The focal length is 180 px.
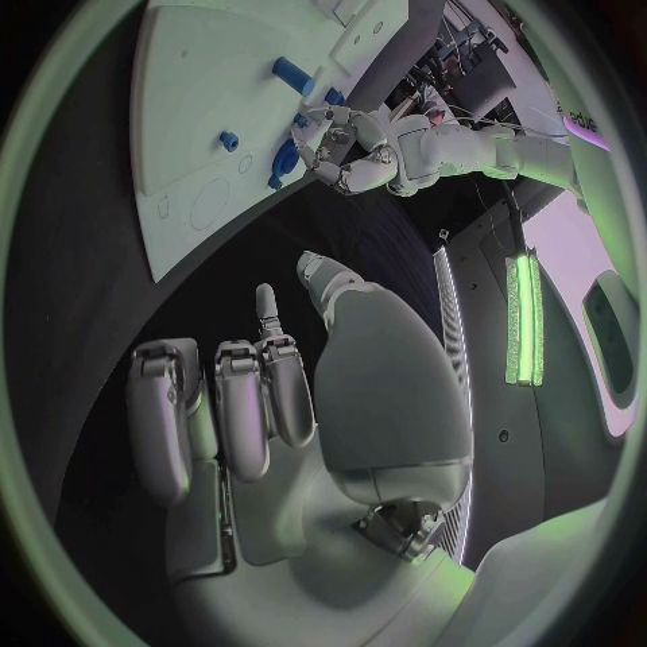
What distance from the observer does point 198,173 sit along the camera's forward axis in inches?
5.29

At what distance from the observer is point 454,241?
8.250ft

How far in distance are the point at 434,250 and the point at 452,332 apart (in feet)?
4.77

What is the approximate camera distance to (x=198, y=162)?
125 millimetres

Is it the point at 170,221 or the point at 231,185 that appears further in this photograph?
the point at 231,185

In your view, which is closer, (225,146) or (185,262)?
(225,146)

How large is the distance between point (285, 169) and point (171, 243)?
0.21 meters

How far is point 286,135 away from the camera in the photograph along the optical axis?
220mm

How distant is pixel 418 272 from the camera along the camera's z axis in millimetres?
1952

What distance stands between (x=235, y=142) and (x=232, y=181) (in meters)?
0.08

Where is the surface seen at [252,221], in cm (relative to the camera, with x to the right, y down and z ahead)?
(-16.0, -19.4, 39.6)

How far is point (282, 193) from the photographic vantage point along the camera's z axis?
461 millimetres

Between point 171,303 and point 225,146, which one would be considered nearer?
point 225,146

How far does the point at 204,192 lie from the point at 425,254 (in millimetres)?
2994

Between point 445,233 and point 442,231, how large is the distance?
0.240 ft

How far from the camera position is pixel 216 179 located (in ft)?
0.54

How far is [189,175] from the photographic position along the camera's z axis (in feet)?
0.41

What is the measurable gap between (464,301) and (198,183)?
9.104 feet

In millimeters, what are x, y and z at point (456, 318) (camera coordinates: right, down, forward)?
(1780, -39, 1968)

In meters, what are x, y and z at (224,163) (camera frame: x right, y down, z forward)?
(-0.106, -0.143, 0.158)

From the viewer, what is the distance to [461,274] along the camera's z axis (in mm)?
2170
